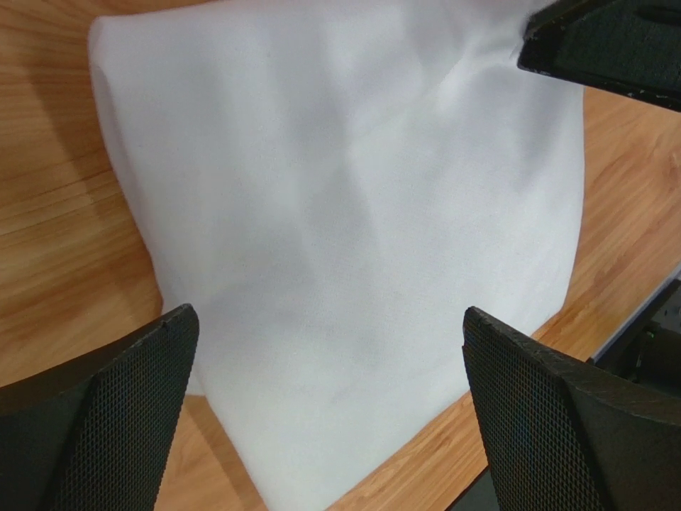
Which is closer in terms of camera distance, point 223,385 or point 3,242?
point 3,242

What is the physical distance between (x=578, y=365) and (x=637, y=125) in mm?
366

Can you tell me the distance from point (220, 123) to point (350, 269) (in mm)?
84

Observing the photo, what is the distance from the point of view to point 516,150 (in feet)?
0.799

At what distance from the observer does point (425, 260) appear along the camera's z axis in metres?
0.222

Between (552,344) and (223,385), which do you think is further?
(552,344)

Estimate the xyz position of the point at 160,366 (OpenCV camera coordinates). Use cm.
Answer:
(-4.6, 2.8, 11.6)

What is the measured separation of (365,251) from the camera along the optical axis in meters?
0.204

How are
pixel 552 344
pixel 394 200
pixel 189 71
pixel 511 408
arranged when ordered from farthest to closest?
pixel 552 344
pixel 394 200
pixel 189 71
pixel 511 408

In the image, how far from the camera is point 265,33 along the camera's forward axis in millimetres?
147

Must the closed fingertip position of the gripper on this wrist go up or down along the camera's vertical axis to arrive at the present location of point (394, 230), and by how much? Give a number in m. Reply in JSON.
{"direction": "up", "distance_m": 0.032}

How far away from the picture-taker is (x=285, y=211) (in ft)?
0.573

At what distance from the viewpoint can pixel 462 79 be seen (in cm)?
22.3

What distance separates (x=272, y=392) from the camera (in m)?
0.187

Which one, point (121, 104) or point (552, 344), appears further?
point (552, 344)

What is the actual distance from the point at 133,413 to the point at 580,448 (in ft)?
0.296

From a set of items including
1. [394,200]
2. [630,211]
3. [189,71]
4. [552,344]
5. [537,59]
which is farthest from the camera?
[630,211]

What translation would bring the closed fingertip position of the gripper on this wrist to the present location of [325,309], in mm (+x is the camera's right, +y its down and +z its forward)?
(-3, 2, 48)

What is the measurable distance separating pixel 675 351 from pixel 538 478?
16.80 inches

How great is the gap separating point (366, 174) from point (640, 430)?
15.0cm

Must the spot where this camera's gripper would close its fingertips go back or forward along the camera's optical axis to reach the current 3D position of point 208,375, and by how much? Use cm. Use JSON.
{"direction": "forward", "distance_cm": 2.3}

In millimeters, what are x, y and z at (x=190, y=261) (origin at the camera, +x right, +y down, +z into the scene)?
(-52, 2, 158)

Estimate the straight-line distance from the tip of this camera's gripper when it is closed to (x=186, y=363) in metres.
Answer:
0.046

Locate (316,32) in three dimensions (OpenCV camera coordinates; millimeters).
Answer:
(-8, -77, 158)

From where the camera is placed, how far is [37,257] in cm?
15.0

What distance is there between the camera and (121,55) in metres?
0.124

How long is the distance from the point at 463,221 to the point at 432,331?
57 mm
